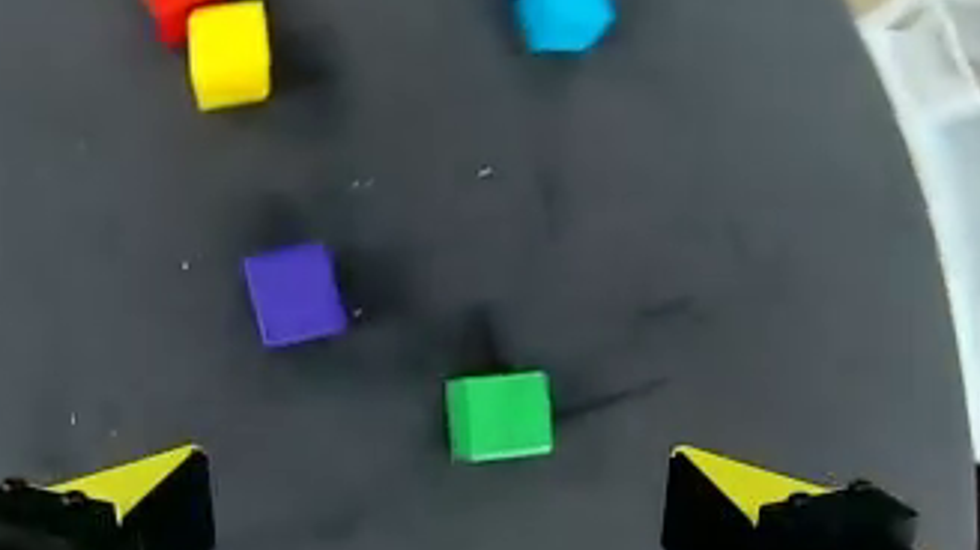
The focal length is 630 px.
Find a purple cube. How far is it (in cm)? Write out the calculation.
Pixel: (288, 297)
Edges: (283, 246), (306, 342)
Size in pixels = sqrt((306 - 283)**2 + (342 - 246)**2) = 99 px
Real size ~ 3.4 cm
Depth = focal length * real size / size in pixels = 630 * 3.4 / 99 = 21.6 cm
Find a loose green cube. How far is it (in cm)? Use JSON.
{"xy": [497, 413], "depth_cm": 21.7}
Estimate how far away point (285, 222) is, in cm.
24.5
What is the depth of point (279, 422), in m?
0.22
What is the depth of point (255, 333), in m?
0.23
